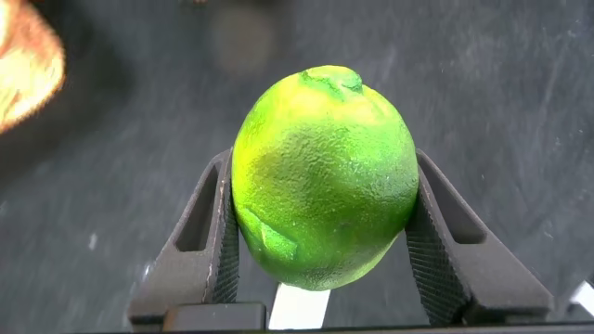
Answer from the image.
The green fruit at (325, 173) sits 72 mm from the camera.
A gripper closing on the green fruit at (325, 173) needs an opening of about 55 mm.
